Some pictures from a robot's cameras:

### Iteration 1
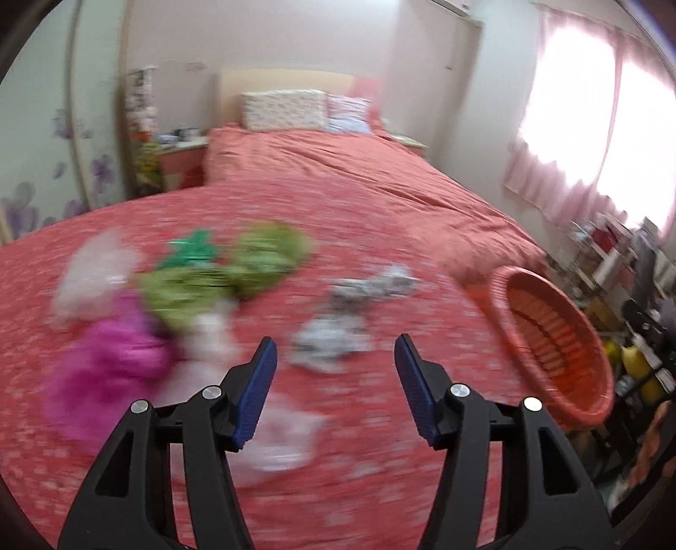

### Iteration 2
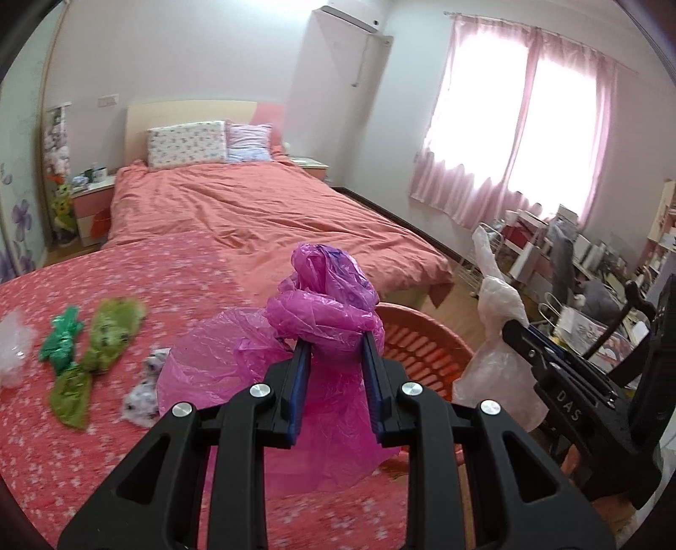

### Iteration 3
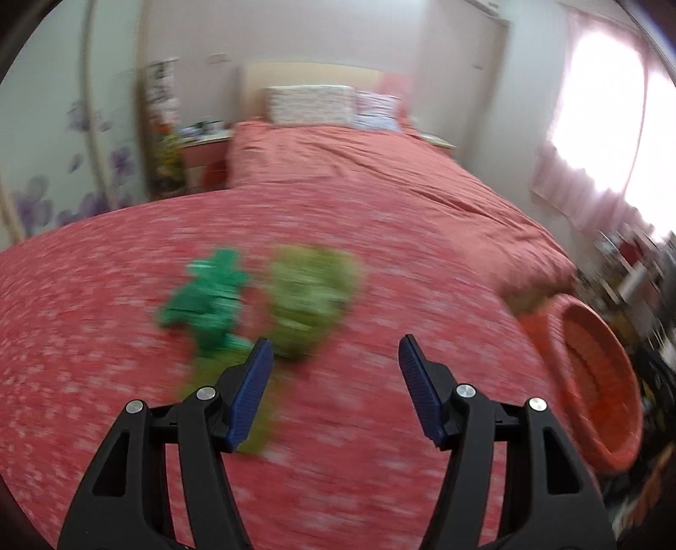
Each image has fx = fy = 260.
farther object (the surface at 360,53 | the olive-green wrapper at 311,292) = the surface at 360,53
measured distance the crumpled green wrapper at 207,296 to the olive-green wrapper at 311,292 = 87 mm
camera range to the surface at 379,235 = 318 mm
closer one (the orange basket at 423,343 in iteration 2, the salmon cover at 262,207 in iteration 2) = the orange basket
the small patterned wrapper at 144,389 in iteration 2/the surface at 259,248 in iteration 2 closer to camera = the small patterned wrapper at 144,389 in iteration 2
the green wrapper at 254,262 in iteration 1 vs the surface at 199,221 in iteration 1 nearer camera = the green wrapper at 254,262 in iteration 1
